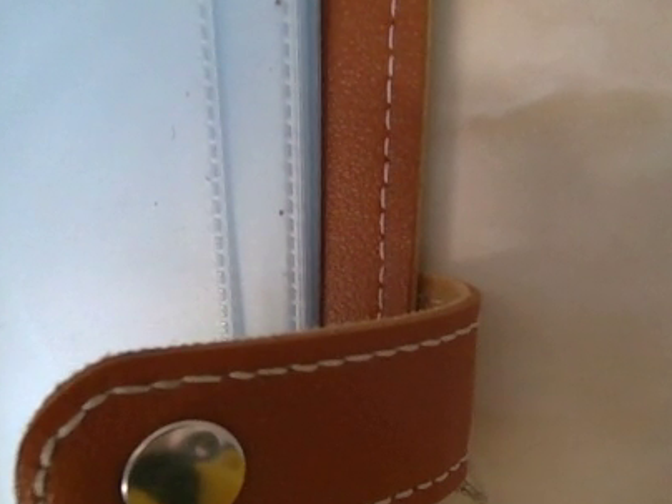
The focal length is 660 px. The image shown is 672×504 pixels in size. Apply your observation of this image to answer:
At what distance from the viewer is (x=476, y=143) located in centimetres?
7.6

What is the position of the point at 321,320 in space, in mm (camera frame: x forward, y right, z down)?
(79, -2, 8)

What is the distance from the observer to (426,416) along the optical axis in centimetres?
6.7

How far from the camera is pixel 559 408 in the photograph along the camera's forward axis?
77 millimetres

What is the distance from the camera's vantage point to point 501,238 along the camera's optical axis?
0.077 metres

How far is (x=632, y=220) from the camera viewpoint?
0.233ft

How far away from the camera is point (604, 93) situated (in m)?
0.070

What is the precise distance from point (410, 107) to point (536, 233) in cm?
2.0

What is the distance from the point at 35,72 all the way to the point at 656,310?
0.255 ft

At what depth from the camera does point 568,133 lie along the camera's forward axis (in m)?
0.072

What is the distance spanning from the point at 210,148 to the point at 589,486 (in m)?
0.061

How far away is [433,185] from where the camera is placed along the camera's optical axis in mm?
79

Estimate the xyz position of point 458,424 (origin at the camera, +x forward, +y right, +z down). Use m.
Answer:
(0.070, 0.013, 0.019)

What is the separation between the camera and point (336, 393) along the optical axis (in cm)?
6.1

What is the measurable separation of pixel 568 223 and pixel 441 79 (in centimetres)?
2.2

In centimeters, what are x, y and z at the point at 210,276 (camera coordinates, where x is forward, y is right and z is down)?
(7.9, -1.5, 0.3)

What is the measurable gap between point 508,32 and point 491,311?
32 mm

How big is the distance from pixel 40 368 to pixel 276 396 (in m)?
0.048
